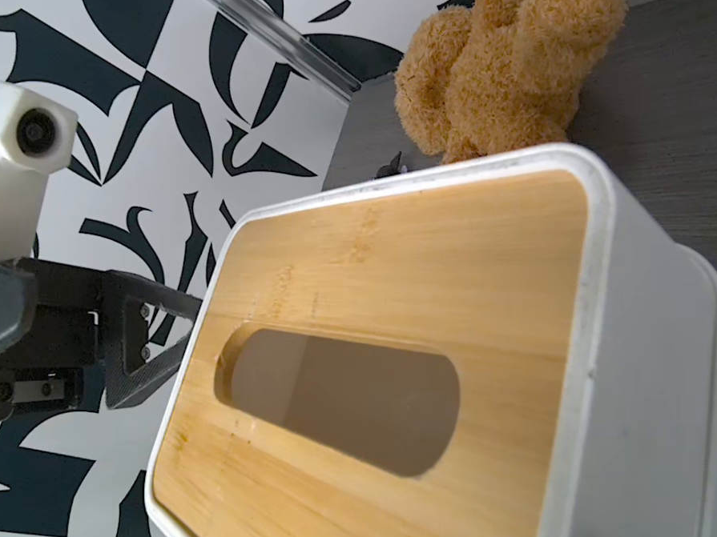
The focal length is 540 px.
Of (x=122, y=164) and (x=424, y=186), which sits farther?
(x=122, y=164)

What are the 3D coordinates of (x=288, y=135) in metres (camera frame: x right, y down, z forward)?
(-0.118, -0.202, 0.875)

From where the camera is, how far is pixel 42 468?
689 millimetres

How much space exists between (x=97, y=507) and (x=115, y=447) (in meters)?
0.078

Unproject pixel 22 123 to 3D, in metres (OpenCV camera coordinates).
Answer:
(-0.146, -0.059, 0.228)

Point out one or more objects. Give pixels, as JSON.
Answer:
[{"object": "top box", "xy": [390, 362]}, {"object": "brown teddy bear", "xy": [506, 62]}]

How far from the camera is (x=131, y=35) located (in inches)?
28.31

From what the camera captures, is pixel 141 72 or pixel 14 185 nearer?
pixel 14 185

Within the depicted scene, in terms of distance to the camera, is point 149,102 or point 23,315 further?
point 149,102

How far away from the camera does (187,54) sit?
76.7cm

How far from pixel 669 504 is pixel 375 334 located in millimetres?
76

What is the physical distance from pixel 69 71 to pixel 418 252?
694 millimetres

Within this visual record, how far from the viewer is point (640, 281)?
0.112m

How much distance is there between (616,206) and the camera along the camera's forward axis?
0.361 feet

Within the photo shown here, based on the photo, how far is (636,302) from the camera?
0.363 feet

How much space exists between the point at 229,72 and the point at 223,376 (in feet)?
2.286

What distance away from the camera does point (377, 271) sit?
0.162 metres

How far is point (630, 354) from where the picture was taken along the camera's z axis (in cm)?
10.8
